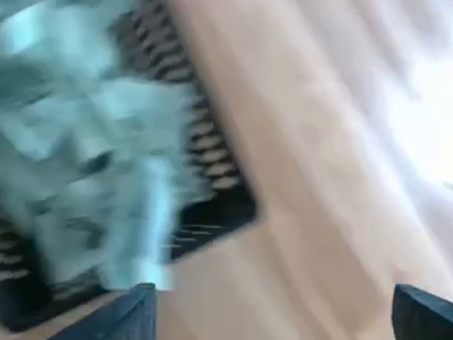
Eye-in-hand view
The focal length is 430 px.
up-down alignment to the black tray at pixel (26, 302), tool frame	down: 2.9 cm
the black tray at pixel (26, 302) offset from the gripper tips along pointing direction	4.6 cm
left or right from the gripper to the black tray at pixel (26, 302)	left
